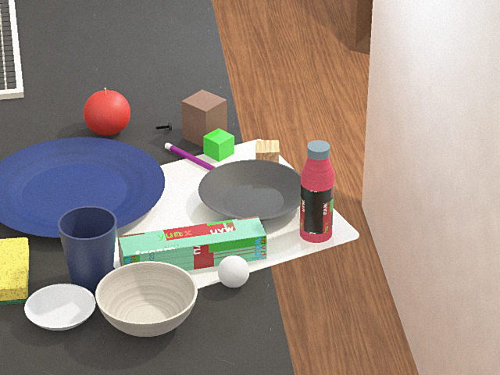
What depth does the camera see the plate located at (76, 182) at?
6.3 ft
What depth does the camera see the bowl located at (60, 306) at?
5.6 ft
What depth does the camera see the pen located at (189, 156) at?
6.5 ft
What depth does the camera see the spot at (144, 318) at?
5.5 ft
